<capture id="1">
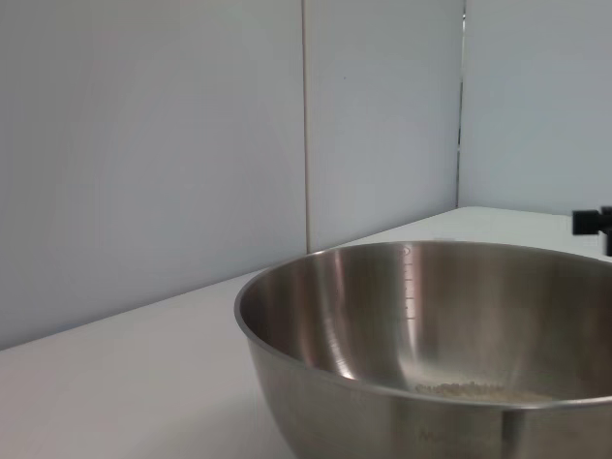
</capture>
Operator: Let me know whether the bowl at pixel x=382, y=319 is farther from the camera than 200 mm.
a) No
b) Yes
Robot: b)
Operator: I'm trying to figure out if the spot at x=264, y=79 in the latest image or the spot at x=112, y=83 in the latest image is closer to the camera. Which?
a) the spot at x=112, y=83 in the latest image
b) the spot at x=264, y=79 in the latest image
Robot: a)
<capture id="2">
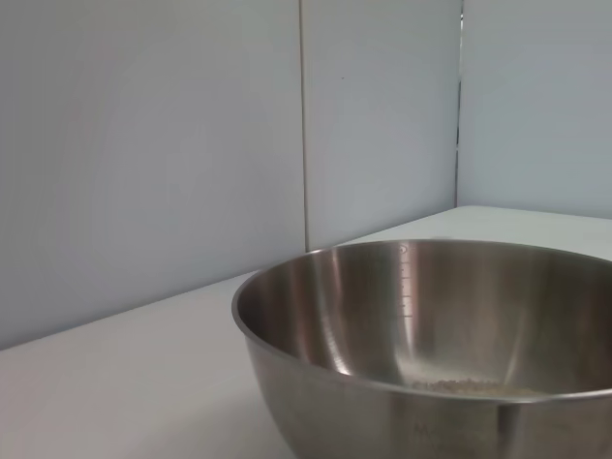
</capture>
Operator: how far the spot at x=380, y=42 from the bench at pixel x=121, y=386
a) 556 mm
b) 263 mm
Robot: a)
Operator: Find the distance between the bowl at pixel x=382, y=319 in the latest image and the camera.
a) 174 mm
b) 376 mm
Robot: b)
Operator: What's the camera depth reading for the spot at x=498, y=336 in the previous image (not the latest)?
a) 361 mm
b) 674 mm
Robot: a)
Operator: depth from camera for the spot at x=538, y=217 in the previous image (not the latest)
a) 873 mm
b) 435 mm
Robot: a)
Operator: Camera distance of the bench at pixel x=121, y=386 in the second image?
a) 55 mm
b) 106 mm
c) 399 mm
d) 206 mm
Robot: c)
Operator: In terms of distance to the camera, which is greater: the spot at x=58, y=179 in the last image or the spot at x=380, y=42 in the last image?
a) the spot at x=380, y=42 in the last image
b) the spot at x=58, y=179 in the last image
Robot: a)
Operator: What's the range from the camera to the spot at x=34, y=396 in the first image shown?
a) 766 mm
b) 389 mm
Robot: b)
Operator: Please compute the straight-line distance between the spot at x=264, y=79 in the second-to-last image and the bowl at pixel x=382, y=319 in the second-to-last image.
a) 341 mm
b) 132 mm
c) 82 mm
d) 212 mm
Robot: a)
